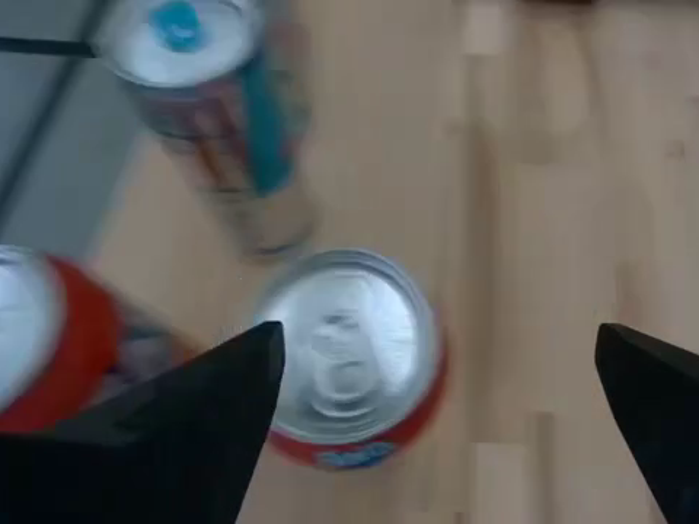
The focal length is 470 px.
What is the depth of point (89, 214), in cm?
138.9
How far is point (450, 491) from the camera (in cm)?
35.0
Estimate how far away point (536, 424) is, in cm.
37.1
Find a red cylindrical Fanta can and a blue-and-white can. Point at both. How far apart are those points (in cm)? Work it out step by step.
Red cylindrical Fanta can: at (47, 347), depth ≈ 13.1 cm
Blue-and-white can: at (182, 48), depth ≈ 15.4 cm
Difference across the image ≈ 9.8 cm
Depth difference = 15.4 − 13.1 = 2.3 cm
Distance = √(difference across the image² + depth difference²) = √(9.8² + 2.3²) = 10.1 cm
